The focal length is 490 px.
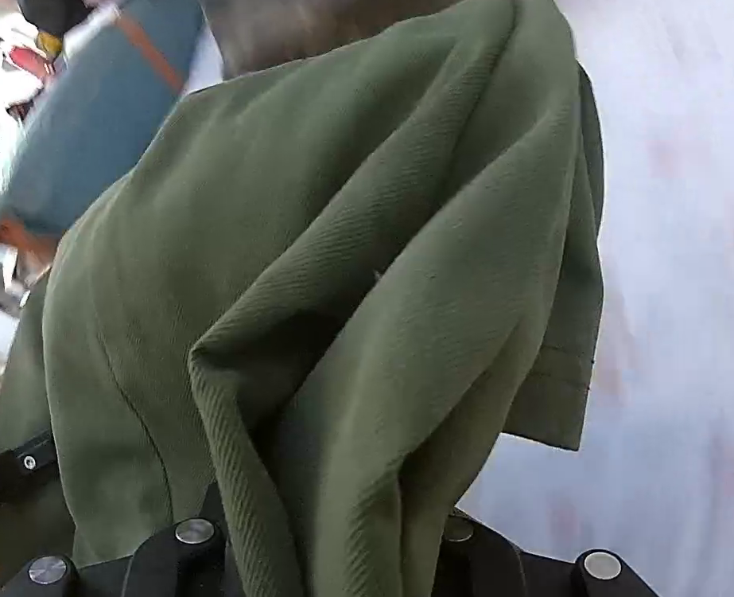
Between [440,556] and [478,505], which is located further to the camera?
[478,505]

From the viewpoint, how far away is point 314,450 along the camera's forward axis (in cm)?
7.5

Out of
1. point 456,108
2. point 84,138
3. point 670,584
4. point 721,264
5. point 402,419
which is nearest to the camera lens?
point 402,419

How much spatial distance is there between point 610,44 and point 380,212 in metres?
0.27

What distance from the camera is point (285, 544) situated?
0.222 ft

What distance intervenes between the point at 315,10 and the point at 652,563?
1.321 ft

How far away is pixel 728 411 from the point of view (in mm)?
152

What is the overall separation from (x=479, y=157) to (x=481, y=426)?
0.157ft

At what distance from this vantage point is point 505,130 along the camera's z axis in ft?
0.28

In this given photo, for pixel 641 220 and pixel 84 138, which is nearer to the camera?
pixel 641 220

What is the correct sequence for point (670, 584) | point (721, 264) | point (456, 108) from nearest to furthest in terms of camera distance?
point (456, 108), point (670, 584), point (721, 264)

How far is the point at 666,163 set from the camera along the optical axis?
20.8 centimetres

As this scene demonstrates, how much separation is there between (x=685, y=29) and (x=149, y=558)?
350 millimetres

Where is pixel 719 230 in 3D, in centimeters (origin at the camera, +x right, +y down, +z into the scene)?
(16.1, -3.2, 17.9)

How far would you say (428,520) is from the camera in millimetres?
70

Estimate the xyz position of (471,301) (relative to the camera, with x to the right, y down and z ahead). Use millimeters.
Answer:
(16, 0, 73)

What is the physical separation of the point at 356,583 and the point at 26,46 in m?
1.44

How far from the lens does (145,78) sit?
0.71 meters

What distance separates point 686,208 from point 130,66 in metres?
0.81

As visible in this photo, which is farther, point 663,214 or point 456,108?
point 663,214

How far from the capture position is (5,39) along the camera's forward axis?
79.51 inches

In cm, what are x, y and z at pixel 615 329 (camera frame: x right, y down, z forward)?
(11.1, 1.3, 19.8)

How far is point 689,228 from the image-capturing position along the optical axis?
0.622 feet
